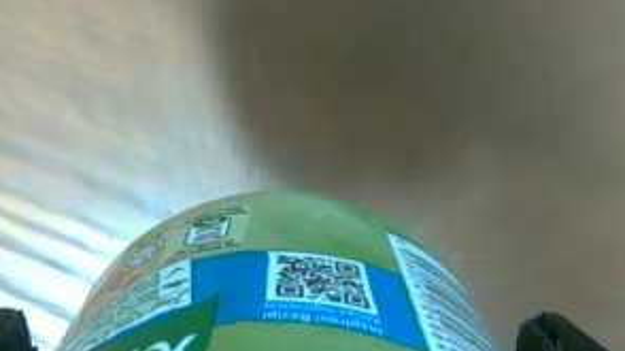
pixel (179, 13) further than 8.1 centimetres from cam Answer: yes
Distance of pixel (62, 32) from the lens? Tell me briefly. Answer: Roughly 19.6 centimetres.
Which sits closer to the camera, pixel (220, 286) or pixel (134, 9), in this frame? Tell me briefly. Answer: Looks like pixel (220, 286).
